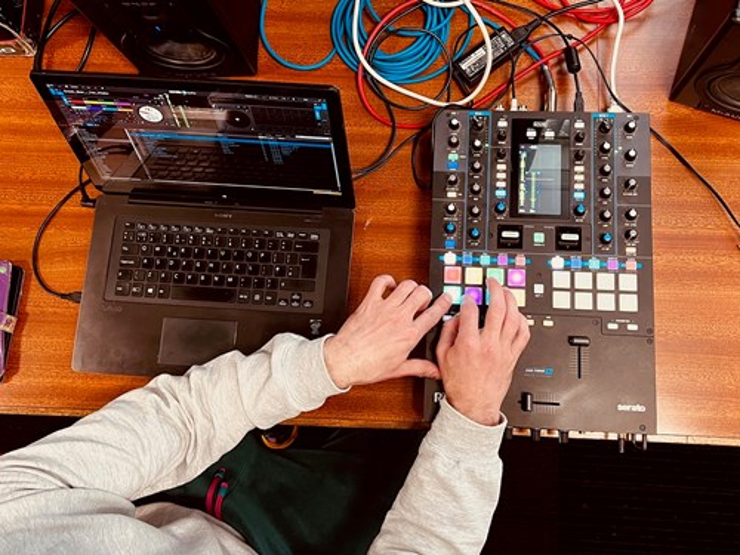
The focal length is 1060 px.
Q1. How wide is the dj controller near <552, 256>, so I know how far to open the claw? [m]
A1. approx. 0.26 meters

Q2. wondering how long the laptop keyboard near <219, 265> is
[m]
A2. approx. 0.24 meters

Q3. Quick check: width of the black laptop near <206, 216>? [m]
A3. approx. 0.33 meters

